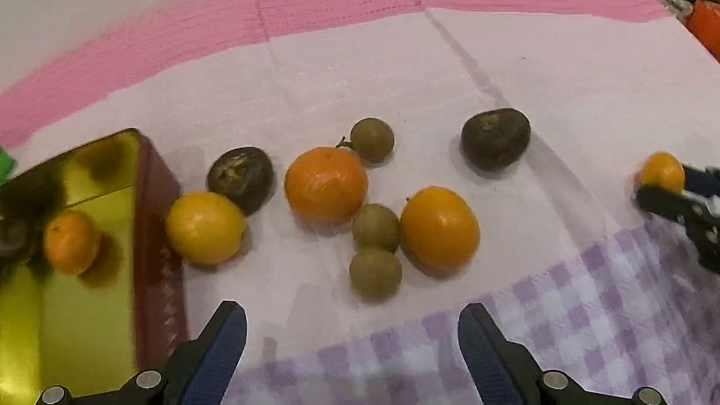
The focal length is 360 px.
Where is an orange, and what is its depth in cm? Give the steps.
Location: (438, 223)
Edge pixels: (413, 195), (466, 261)
Apparent size = √((466 - 413)² + (261 - 195)²) = 85 px
Actual size ≈ 3.9 cm
Distance = focal length × actual size / apparent size = 360 × 3.9 / 85 = 16.5 cm
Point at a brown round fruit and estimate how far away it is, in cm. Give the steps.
Location: (373, 268)
Edge pixels: (375, 247), (375, 300)
Apparent size = 300 - 247 = 53 px
Actual size ≈ 2.4 cm
Distance = focal length × actual size / apparent size = 360 × 2.4 / 53 = 16.3 cm
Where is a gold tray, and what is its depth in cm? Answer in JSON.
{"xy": [79, 341], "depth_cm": 15.5}
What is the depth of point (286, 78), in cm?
24.9
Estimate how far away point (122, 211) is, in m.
0.196
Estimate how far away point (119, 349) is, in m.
0.154
